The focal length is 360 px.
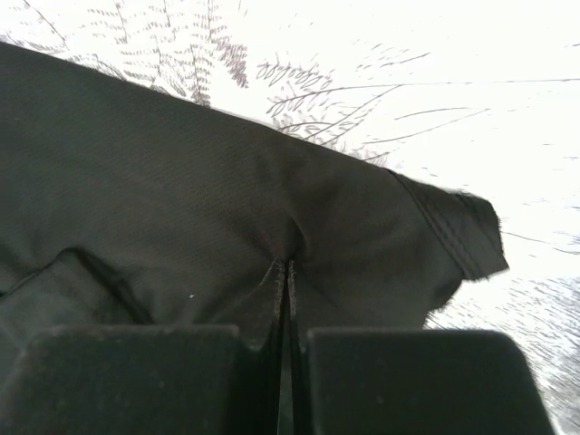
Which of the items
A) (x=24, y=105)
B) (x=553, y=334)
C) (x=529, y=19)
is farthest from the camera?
(x=553, y=334)

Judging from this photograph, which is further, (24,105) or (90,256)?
(90,256)

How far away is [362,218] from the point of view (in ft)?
0.482

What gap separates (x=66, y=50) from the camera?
13.8 centimetres

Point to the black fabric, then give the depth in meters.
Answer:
(163,181), 0.151 meters

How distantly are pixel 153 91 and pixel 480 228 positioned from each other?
14.3 centimetres

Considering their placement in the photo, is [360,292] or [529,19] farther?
[360,292]

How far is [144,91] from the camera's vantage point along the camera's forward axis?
14.0cm

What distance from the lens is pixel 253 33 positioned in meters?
0.130

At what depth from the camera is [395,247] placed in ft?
0.488

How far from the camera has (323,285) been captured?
15.7 cm

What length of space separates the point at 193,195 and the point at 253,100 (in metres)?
0.047

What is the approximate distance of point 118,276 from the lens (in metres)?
0.172

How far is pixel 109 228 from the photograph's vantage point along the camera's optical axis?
16.2 cm

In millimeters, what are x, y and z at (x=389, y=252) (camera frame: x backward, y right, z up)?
(-150, 42, -13)

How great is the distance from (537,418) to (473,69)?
0.130 metres

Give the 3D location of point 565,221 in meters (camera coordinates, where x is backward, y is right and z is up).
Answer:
(-0.145, 0.113, 0.000)

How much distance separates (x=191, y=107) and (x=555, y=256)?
0.541 feet
